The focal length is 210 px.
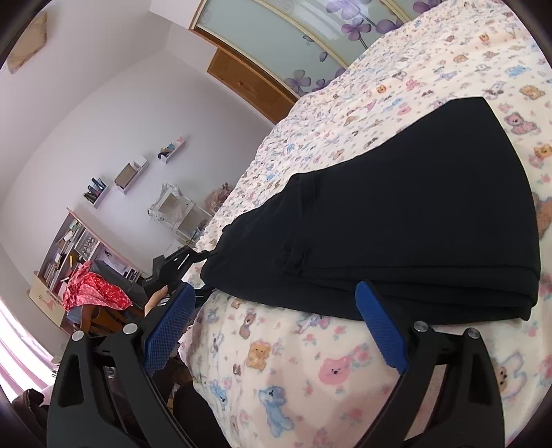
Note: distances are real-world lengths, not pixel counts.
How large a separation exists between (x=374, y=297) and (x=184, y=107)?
10.869 ft

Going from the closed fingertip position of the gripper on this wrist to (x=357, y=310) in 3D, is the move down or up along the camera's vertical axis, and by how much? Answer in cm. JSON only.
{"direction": "down", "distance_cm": 2.7}

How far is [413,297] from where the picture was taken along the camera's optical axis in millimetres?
109

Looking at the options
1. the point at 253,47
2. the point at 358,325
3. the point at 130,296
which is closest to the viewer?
the point at 358,325

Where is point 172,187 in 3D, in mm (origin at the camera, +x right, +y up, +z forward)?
(-1108, 397, 2076)

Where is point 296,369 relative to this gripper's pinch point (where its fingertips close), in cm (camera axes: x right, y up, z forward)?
(1.5, -8.0, 1.3)

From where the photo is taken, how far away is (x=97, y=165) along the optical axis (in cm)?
180.1

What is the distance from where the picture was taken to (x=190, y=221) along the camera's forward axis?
218.8 cm

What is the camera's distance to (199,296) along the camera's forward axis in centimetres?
41.5

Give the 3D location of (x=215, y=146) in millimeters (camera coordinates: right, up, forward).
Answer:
(-835, 1084, 2742)

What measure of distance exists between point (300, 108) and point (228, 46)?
5.963ft

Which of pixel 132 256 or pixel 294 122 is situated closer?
pixel 294 122

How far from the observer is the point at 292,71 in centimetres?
189.1

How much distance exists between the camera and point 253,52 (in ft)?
5.937

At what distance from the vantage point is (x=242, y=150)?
9.728 feet

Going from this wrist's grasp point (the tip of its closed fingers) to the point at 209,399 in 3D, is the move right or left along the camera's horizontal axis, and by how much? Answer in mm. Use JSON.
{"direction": "left", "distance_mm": 92}

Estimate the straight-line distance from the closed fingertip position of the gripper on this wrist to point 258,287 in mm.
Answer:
149

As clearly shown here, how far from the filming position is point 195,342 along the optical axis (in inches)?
12.77

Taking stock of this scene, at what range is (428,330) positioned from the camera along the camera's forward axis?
0.199ft

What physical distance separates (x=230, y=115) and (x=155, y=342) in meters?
3.442

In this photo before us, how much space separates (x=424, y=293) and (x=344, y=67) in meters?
2.234

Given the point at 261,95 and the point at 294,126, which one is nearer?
the point at 294,126

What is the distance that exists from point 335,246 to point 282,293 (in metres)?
0.078

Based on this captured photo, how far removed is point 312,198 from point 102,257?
244.9cm

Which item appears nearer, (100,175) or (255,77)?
(100,175)

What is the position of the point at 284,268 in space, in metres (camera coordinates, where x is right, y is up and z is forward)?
(0.010, -0.051, 0.246)

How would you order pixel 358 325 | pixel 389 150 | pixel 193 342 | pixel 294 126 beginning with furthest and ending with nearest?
pixel 294 126 > pixel 193 342 > pixel 389 150 > pixel 358 325
